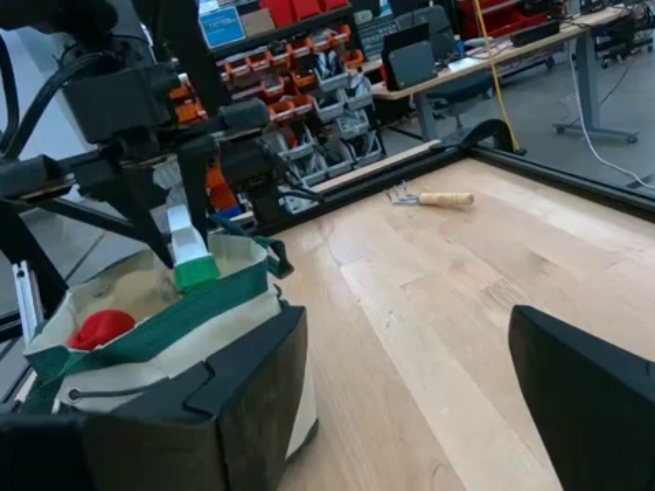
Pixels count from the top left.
For the next grasp on the red glove, shift left or shift right?
[A] left
[B] right
-> [A] left
Vertical offset of the red glove w.r.t. gripper axis, end-effector frame.
[A] up 9.6 cm
[B] down 9.6 cm
-> [B] down 9.6 cm
